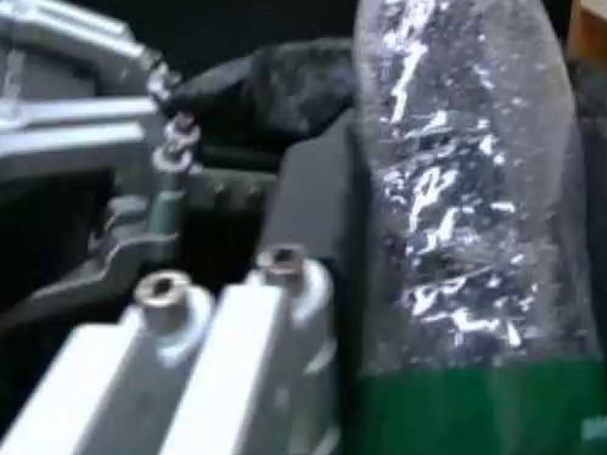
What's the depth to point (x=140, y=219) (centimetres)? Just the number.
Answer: 17
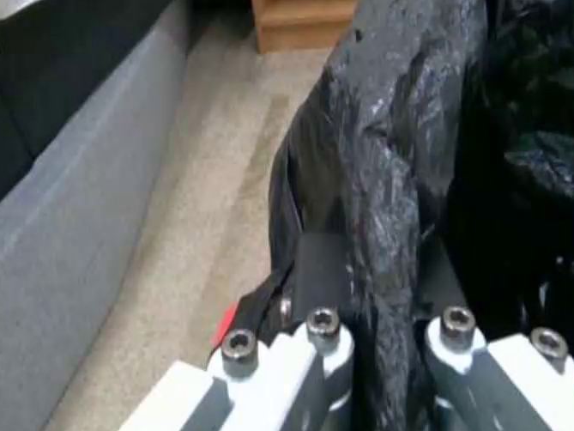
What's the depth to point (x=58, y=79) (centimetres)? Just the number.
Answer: 57
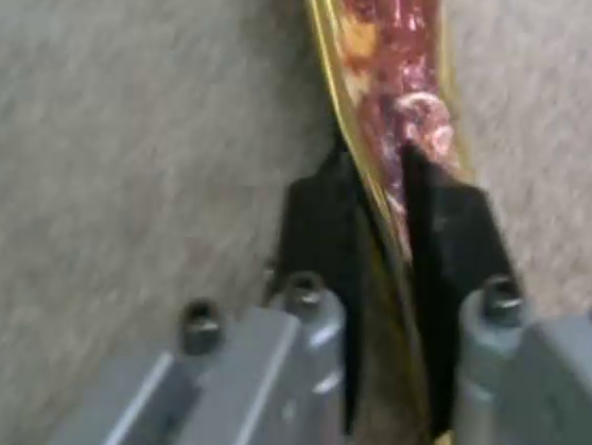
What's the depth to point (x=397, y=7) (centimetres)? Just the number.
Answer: 14
